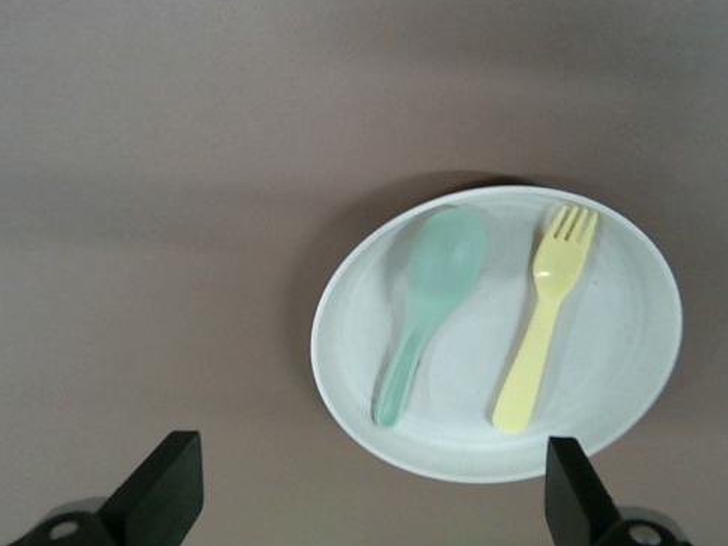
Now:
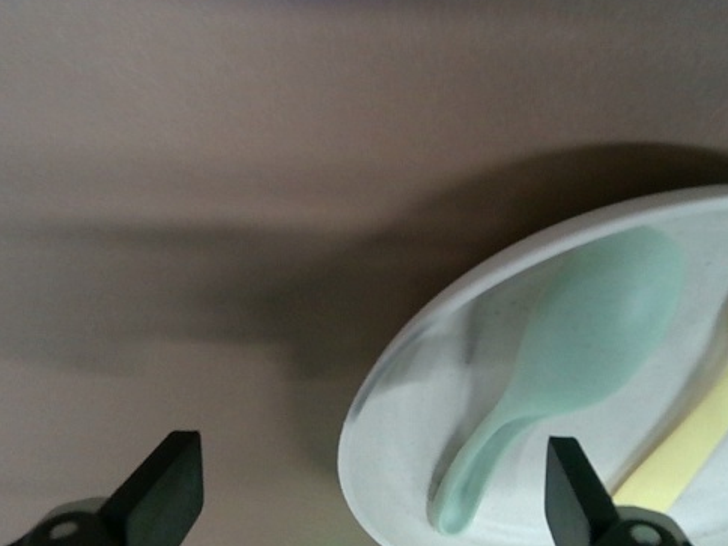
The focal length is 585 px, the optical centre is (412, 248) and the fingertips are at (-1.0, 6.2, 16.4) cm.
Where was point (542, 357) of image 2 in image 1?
[421, 284]
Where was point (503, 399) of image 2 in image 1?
[407, 319]
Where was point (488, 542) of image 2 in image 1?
[413, 441]
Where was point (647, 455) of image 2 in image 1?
[510, 371]
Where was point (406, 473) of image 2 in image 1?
[357, 378]
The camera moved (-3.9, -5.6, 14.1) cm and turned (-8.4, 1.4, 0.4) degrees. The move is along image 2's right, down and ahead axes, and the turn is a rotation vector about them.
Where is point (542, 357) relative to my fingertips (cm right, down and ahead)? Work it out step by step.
In image 1: (421, 284)
Lens distortion: small
Corrected for the turn = (421, 284) rotated by (8.4, -1.4, -0.4) degrees = (407, 198)
Parallax in y = 198 - 357 = -159 px
Pixels from centre = 198 - 248 = -50 px
Depth = (focal length * move down - pixels from centre * move ahead) / parallax = (585 * (-5.6) - (-50) * 14.1) / (-159) = (-3276 - (-705)) / (-159) = -2571 / (-159) = 16.2 cm
Right of the camera = (x - centre x) * depth / focal length = (542 - 412) * 16.2 / 585 = 3.6 cm
Down from the camera = (y - centre y) * depth / focal length = (357 - 248) * 16.2 / 585 = 3.0 cm
Offset = (right, down, depth) - fingertips = (3.6, 3.0, 16.2) - (-1.0, 6.2, 16.4) = (4.6, -3.2, -0.2) cm
Is that point where the fingertips would close? no
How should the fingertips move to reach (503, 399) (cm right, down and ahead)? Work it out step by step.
In image 1: (407, 319)
Lens distortion: small
Corrected for the turn = (407, 319) rotated by (8.4, -1.4, -0.4) degrees = (393, 233)
Parallax in y = 233 - 399 = -166 px
Pixels from centre = 233 - 248 = -15 px
Depth = (focal length * move down - pixels from centre * move ahead) / parallax = (585 * (-5.6) - (-15) * 14.1) / (-166) = (-3276 - (-211.5)) / (-166) = -3064.5 / (-166) = 18.5 cm
Right of the camera = (x - centre x) * depth / focal length = (503 - 412) * 18.5 / 585 = 2.9 cm
Down from the camera = (y - centre y) * depth / focal length = (399 - 248) * 18.5 / 585 = 4.8 cm
Offset = (right, down, depth) - fingertips = (2.9, 4.8, 18.5) - (-1.0, 6.2, 16.4) = (3.9, -1.4, 2.1) cm
Is that point where the fingertips would close? no
